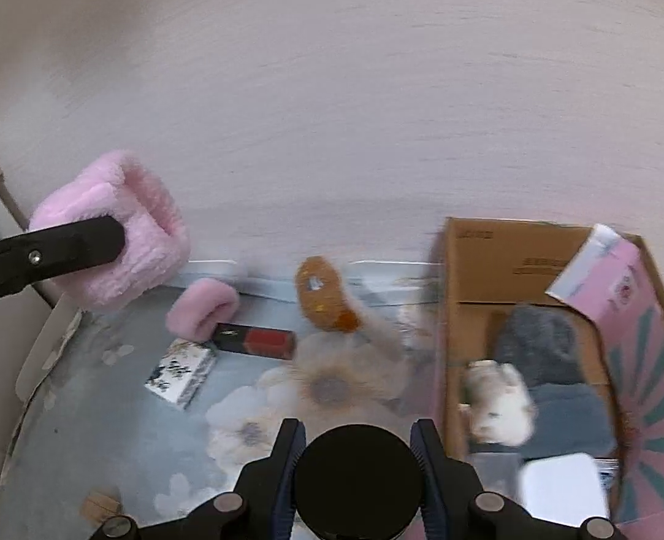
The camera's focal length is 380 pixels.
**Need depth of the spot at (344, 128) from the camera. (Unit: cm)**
26 cm.

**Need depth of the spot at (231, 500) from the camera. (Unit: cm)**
7 cm.

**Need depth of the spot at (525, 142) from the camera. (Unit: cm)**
23 cm.

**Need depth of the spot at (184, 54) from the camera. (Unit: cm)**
23 cm.

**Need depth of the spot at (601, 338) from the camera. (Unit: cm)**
27 cm.

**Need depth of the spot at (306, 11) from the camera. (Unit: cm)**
20 cm.

